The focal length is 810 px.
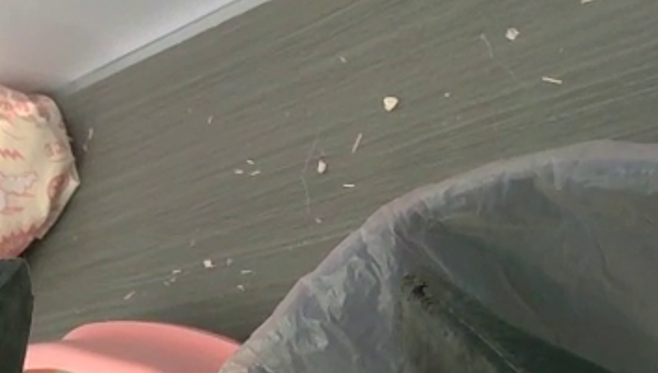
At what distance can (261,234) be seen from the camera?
23.80 inches

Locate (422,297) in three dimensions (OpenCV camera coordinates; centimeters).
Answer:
(1.4, 1.8, 13.2)

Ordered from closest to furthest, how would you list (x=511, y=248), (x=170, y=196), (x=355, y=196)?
1. (x=511, y=248)
2. (x=355, y=196)
3. (x=170, y=196)

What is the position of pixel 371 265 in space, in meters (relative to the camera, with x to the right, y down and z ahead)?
(0.011, 0.022, 0.232)

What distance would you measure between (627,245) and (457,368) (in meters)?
0.119

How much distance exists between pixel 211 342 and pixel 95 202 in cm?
29.3

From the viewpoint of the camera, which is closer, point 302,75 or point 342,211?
point 342,211

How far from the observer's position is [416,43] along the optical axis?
1.851 ft

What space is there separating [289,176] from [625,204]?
16.23 inches

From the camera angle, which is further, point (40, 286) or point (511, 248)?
point (40, 286)

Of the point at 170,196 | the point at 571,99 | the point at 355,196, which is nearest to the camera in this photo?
the point at 571,99

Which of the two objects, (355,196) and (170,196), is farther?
(170,196)

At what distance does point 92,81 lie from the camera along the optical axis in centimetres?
78.8

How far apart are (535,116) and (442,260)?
11.45 inches

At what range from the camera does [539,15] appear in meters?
0.515

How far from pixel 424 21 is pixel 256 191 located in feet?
0.577

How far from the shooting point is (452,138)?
1.739 ft

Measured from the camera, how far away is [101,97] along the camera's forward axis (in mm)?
772

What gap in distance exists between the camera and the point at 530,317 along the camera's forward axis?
250 millimetres

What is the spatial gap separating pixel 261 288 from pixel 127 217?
177 millimetres

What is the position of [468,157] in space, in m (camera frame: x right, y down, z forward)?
(0.085, -0.018, 0.519)

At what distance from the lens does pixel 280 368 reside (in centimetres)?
24.3

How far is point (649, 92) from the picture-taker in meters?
0.466
